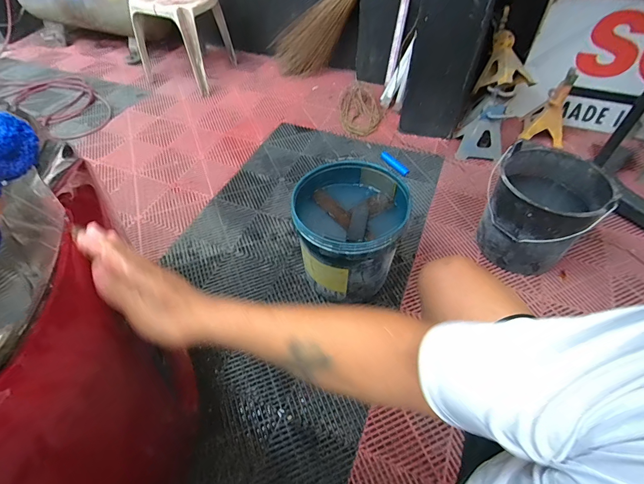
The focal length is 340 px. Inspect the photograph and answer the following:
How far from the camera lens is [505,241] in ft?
3.521

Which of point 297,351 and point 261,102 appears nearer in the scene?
point 297,351

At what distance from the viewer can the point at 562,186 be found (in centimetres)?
113.2

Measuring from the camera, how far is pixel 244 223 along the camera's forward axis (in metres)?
1.280

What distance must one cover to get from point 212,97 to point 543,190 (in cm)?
166.6

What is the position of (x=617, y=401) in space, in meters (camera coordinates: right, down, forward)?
(0.164, 0.088, 0.190)

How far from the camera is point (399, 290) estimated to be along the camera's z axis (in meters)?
1.093

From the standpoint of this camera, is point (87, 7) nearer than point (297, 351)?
No

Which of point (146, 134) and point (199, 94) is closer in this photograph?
point (146, 134)

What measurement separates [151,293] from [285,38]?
2.183 metres

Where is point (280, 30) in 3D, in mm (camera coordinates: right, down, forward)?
(-255, -1310, 2123)

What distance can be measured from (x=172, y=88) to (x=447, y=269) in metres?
1.979

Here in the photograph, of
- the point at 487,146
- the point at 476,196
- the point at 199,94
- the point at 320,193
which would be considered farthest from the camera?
the point at 199,94

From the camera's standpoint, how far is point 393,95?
1.830 meters

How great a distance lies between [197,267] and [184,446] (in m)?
0.659

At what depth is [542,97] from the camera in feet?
5.481

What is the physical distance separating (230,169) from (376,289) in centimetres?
86.5

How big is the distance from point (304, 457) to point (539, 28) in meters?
2.228

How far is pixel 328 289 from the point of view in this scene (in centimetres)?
99.6

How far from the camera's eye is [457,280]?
61.9 centimetres

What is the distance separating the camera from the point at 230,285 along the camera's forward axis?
111.9 cm

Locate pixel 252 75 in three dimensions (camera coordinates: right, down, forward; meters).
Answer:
(-0.434, -1.038, 2.141)

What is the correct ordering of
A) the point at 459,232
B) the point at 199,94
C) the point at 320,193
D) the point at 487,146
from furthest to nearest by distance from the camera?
the point at 199,94
the point at 487,146
the point at 459,232
the point at 320,193
